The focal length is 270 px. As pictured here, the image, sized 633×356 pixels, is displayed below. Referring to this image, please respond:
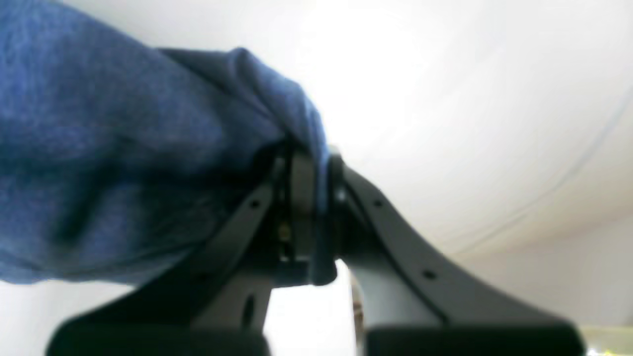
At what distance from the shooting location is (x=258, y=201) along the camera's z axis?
0.289 feet

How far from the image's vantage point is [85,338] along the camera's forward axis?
0.04m

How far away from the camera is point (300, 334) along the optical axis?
0.47 meters

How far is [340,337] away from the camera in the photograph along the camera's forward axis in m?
0.51

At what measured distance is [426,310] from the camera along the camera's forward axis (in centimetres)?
5.1

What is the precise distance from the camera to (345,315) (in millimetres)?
545

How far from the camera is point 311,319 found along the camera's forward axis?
0.49 metres

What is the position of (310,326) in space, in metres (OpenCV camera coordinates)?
(-0.012, 0.265, 0.486)

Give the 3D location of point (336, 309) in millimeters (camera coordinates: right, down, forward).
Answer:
(37, 260, 538)

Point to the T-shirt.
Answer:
(123, 148)

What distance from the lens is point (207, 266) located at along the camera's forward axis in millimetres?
61
